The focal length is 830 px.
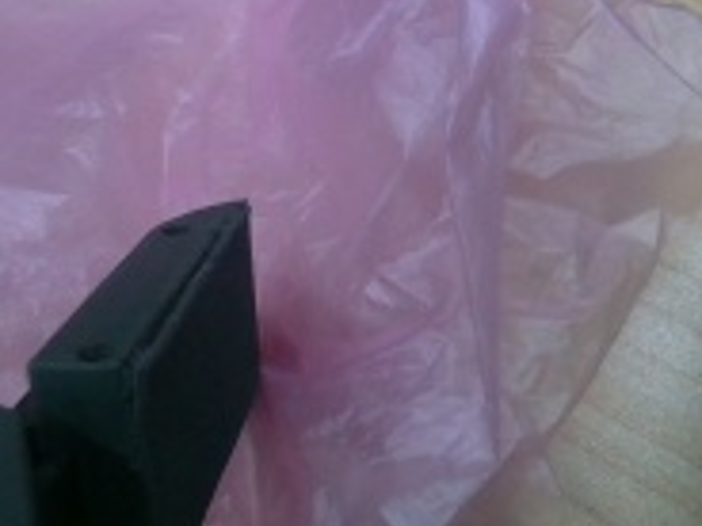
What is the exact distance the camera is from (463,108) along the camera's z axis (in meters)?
0.11

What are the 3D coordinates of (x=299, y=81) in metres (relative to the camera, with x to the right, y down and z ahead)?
(-0.007, -0.027, 0.122)

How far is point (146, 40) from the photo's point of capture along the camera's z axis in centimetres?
13.4

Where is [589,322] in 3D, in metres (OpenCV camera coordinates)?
(0.031, 0.008, 0.104)

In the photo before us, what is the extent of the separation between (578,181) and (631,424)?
0.04 m

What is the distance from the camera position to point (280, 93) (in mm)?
122

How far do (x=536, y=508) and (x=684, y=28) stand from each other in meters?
0.08

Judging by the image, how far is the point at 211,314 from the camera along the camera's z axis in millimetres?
82

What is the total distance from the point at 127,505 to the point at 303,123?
6.1 cm

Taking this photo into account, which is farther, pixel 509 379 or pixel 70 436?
pixel 509 379

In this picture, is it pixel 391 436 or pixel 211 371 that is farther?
pixel 391 436

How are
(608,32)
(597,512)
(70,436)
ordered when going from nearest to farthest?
(70,436)
(597,512)
(608,32)

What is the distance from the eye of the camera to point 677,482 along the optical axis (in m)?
0.10

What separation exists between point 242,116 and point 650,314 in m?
0.06

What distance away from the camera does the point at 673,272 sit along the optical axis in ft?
0.35

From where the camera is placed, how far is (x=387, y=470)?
0.10 meters

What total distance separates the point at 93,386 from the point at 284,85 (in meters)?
0.07

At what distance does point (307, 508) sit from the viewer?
0.325ft

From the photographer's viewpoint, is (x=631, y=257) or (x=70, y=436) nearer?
(x=70, y=436)

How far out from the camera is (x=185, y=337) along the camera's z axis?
2.95 inches

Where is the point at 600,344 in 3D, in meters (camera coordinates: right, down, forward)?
(0.032, 0.010, 0.103)

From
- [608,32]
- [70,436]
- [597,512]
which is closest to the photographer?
[70,436]
